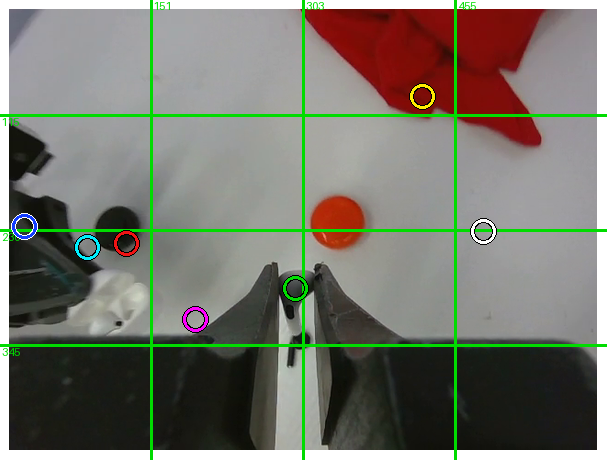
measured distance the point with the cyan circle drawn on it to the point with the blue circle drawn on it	7 in
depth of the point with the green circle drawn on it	5 in
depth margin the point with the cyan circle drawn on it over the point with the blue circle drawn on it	6 in
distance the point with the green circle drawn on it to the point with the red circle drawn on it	12 in
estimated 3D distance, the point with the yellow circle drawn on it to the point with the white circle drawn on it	5 in
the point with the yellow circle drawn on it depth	13 in
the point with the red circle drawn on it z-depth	15 in
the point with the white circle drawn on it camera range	12 in
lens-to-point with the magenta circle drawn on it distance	14 in
